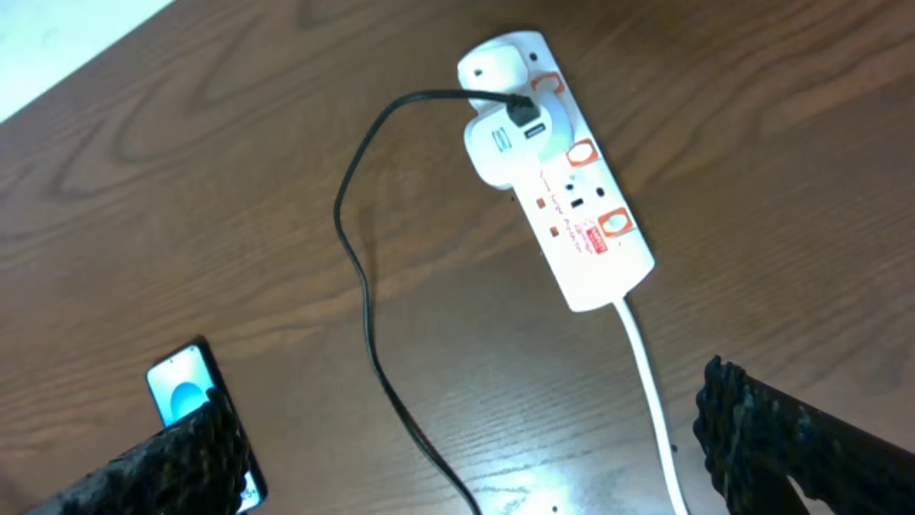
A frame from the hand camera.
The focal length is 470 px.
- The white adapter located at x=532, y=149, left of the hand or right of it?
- For the white adapter located at x=532, y=149, it's right.
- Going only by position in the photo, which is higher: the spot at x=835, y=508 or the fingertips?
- The fingertips are higher in the photo.
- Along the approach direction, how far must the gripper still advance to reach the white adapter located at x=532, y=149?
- Roughly 227 mm.
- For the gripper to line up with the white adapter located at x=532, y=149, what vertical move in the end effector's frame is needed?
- Moving 10 mm up aligns it.
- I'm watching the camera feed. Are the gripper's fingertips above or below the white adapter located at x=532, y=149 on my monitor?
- In the image, the gripper's fingertips are below the white adapter located at x=532, y=149.
